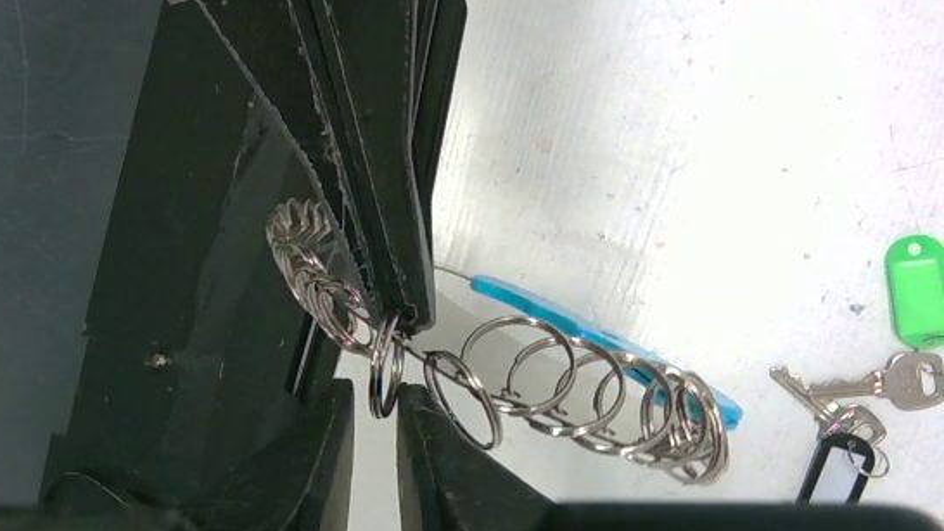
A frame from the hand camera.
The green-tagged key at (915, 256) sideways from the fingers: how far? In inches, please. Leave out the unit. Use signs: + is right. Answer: 9.0
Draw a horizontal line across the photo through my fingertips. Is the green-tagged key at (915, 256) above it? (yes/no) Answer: Yes.
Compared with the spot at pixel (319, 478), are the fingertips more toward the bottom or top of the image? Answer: Top.
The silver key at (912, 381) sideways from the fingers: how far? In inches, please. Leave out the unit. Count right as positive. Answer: 9.1
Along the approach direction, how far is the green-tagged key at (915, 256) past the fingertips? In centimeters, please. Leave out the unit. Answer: 12.3
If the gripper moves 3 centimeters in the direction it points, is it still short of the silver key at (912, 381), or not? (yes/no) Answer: Yes.
